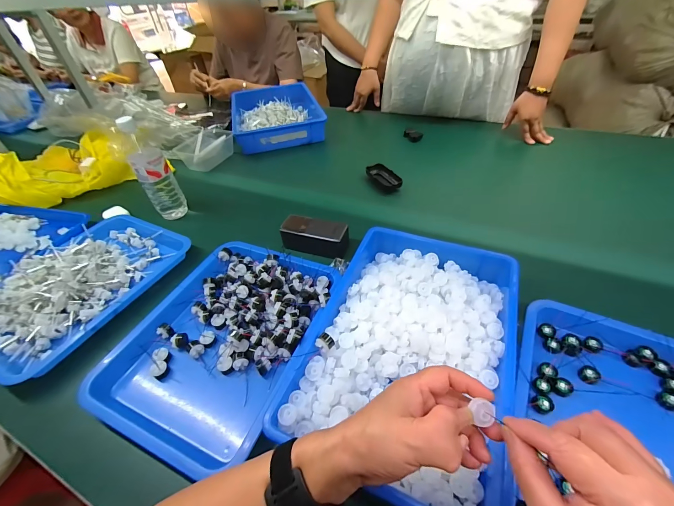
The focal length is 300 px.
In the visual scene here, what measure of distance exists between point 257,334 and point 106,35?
2169mm

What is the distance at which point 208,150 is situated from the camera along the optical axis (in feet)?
3.04

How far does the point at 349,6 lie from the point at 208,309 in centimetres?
145.6

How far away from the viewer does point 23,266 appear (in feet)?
1.78

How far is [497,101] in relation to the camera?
3.141ft

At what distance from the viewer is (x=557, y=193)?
0.79m

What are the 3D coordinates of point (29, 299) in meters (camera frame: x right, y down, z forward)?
(-0.512, 0.077, 0.497)

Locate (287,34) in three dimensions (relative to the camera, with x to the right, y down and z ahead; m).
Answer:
(-0.213, -0.938, 1.281)

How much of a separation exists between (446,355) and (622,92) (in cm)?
184.0

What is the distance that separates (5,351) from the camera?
449 mm

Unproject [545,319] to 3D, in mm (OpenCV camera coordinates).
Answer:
(308, 98, 440)

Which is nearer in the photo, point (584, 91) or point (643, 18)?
point (643, 18)

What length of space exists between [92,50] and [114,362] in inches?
94.03

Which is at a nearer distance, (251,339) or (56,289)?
(251,339)

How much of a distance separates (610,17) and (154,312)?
275.2 centimetres

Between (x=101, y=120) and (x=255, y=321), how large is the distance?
860 millimetres

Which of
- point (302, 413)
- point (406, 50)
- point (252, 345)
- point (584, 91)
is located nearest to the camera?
point (302, 413)

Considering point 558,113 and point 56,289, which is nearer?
point 56,289

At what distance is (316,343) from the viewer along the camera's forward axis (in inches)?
15.01

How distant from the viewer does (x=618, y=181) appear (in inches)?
28.46

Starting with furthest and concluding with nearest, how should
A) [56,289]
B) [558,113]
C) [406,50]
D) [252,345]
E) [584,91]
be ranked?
1. [558,113]
2. [584,91]
3. [406,50]
4. [56,289]
5. [252,345]

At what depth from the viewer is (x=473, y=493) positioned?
30.0cm

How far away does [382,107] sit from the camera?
116.2cm
